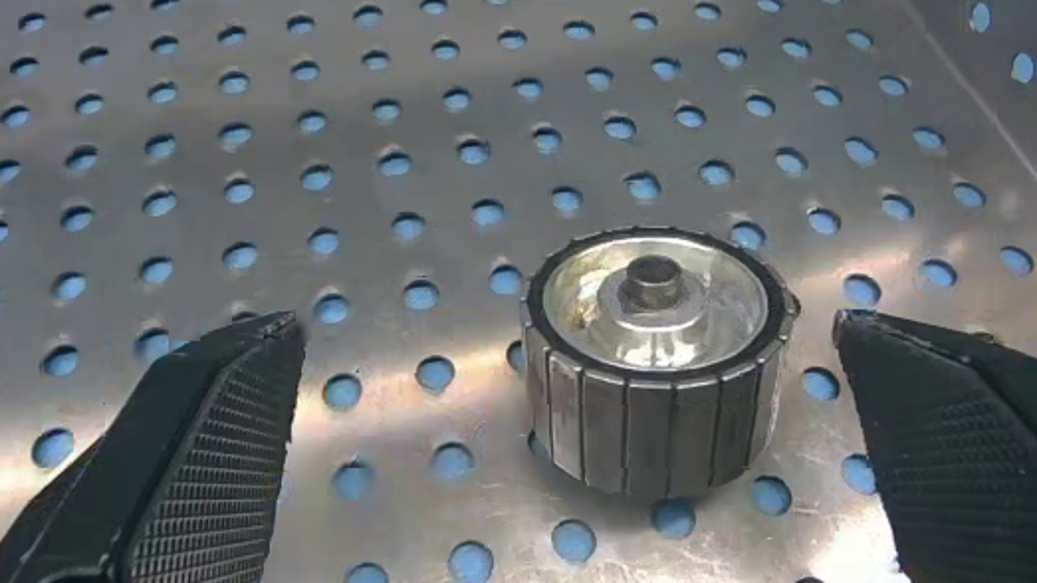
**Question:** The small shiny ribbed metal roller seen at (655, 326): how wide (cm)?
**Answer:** 4.2 cm

